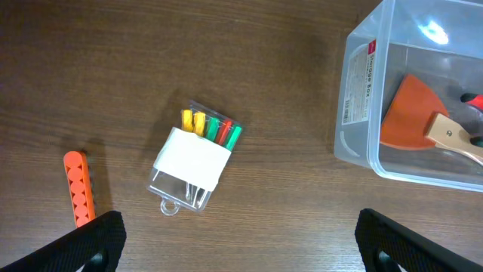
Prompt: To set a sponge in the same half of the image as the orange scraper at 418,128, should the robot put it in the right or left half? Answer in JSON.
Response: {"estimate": "right"}

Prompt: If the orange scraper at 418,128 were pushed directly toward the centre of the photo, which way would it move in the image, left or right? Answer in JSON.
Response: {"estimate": "left"}

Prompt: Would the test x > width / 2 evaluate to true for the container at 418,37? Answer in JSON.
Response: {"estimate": "yes"}

